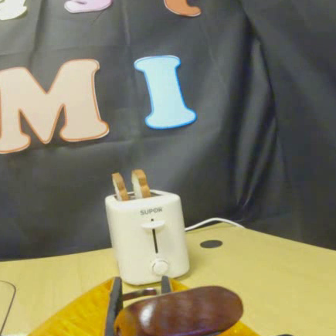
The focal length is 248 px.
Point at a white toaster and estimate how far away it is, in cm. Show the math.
Pixel: (148, 236)
Edge pixels: (111, 242), (184, 232)
Apparent size = √((184 - 111)² + (242 - 232)²) = 74 px
Real size ≈ 12.0 cm
Distance = focal length · real size / apparent size = 248 · 12.0 / 74 = 40.2 cm
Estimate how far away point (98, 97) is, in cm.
73.2
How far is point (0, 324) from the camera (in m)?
0.269
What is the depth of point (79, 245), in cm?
70.9
